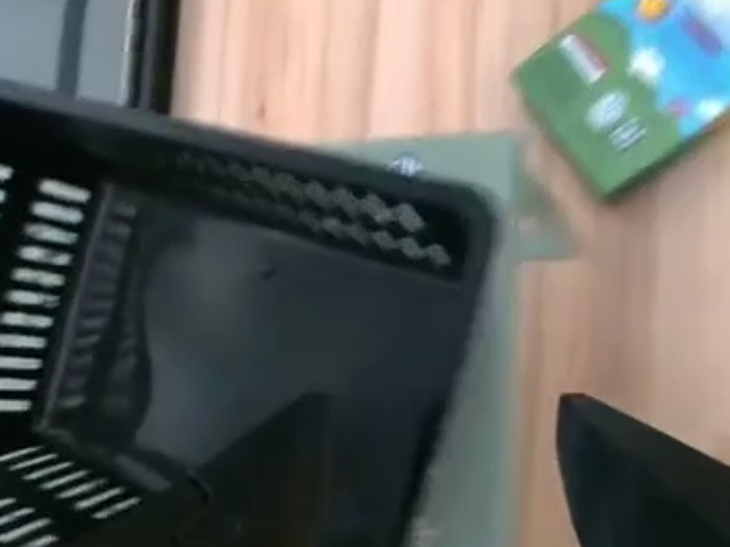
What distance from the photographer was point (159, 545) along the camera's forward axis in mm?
60

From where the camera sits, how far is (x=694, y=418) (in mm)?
279

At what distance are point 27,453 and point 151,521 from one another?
17.5 centimetres

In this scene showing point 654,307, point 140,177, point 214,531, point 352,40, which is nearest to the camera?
point 214,531

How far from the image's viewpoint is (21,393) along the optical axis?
21.7 centimetres

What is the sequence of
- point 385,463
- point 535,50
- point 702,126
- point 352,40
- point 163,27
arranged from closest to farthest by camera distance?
point 385,463 → point 702,126 → point 535,50 → point 352,40 → point 163,27

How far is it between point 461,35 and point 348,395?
23.3 centimetres

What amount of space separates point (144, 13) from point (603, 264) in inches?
12.03

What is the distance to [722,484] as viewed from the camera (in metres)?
0.069

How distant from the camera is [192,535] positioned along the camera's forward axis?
0.202 ft

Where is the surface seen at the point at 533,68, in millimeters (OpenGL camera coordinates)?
(75, 91, -300)

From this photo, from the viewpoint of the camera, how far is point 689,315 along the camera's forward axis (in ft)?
0.937

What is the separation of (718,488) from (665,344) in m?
0.239

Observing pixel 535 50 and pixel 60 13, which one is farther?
pixel 60 13

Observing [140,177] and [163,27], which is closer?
[140,177]

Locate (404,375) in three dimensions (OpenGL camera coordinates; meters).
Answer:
(0.011, -0.027, -0.178)

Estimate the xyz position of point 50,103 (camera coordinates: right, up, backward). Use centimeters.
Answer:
(-8.0, 4.3, -17.5)

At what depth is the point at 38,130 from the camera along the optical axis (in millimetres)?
197

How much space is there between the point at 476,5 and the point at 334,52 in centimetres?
8.1

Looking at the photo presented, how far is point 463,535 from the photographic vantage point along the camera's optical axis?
0.530ft

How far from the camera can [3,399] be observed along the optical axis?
0.212m

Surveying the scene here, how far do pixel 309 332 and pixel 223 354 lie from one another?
0.098ft

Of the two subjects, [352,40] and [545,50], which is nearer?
[545,50]
